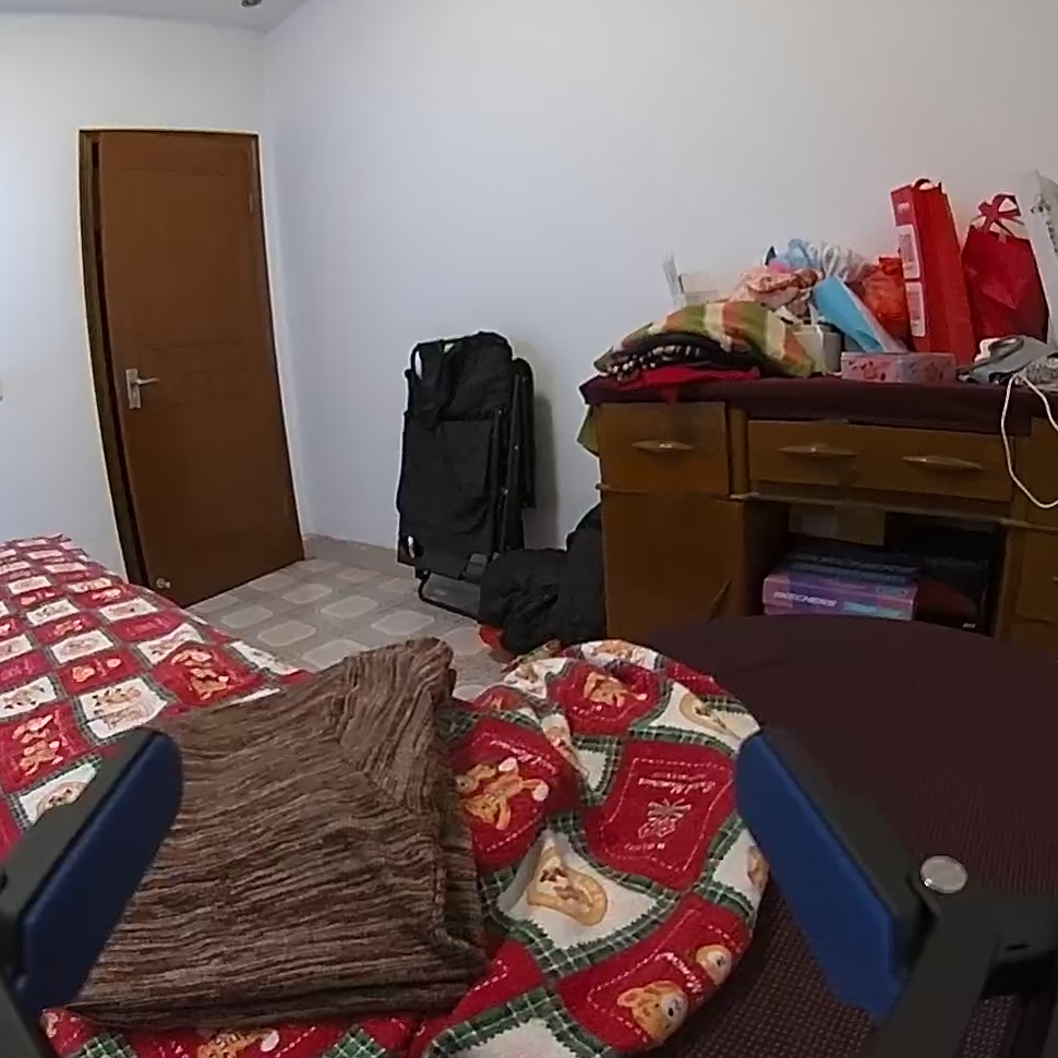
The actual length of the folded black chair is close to 0.82 m.
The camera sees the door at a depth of 2.62 m.
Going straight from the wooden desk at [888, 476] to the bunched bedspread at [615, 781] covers 0.86 m.
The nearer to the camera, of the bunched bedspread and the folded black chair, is the bunched bedspread.
